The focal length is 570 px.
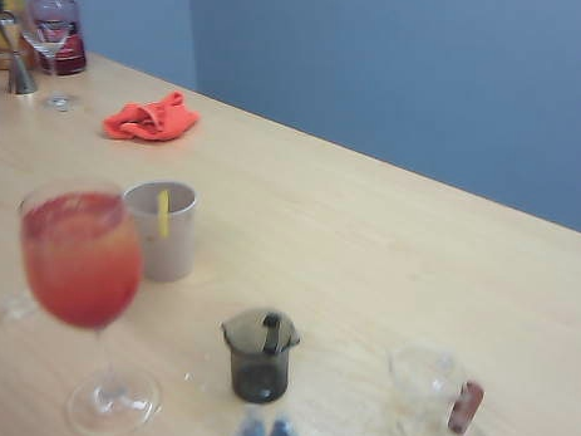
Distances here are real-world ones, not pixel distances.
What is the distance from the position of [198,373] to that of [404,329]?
0.683 feet

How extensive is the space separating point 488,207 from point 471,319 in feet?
0.800

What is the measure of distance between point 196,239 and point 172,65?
2.111 metres

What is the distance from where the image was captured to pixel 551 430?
478mm

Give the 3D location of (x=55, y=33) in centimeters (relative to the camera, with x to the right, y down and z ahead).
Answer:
(-41.9, -33.0, 104.6)

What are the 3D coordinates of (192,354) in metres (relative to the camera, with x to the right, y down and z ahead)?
(-0.092, 0.129, 0.547)

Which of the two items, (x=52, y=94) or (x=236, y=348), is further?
(x=52, y=94)

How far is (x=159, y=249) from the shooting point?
60.5cm

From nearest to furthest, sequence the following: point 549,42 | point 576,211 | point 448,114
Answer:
point 549,42, point 576,211, point 448,114

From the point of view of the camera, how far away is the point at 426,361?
0.543 metres

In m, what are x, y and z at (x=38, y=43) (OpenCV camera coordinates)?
(-0.425, -0.295, 0.991)

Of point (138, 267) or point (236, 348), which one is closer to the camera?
point (138, 267)

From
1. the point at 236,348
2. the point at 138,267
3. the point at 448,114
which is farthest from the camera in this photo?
the point at 448,114

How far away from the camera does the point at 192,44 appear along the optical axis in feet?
8.789

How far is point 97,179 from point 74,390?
378mm

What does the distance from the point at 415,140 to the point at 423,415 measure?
62.30 inches

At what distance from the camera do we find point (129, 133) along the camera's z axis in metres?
0.934

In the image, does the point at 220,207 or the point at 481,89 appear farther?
the point at 481,89

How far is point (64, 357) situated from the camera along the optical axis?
54.2 centimetres

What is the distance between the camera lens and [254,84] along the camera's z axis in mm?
2467

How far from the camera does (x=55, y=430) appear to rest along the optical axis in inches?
18.71

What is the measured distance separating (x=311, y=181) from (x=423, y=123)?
119.5 centimetres

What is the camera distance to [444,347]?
1.836ft
